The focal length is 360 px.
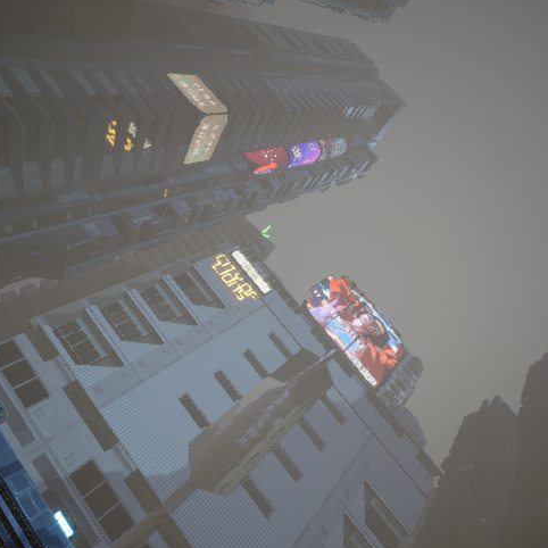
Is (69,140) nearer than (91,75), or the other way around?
(69,140)

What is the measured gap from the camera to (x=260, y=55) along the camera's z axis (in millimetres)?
66899

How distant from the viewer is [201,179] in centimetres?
5831

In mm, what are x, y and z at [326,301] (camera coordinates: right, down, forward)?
(9555, 5411, 67833)

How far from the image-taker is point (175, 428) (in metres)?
40.8

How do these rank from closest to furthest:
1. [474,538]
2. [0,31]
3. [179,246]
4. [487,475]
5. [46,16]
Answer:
[0,31] → [46,16] → [474,538] → [487,475] → [179,246]

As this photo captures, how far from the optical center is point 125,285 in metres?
52.3

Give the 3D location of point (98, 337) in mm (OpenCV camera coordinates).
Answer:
(-21930, 7924, 43308)

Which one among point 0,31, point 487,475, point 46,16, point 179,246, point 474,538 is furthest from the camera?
point 179,246

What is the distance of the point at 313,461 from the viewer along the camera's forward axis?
47.1 m

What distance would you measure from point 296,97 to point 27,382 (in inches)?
2523

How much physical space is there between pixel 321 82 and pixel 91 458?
8233cm

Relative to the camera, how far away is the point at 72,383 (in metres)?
38.7

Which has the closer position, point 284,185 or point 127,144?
point 127,144

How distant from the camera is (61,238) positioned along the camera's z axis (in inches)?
1682

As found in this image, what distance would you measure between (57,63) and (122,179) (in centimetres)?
1388

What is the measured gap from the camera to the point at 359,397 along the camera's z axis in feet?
190

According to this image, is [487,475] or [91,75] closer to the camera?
[91,75]

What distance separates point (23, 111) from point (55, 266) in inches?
664

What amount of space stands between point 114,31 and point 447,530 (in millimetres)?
80903

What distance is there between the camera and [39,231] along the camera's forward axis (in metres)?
41.5

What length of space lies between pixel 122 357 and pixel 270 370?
2092 centimetres

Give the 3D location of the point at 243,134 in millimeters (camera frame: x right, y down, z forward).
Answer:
(-5242, -22784, 62543)
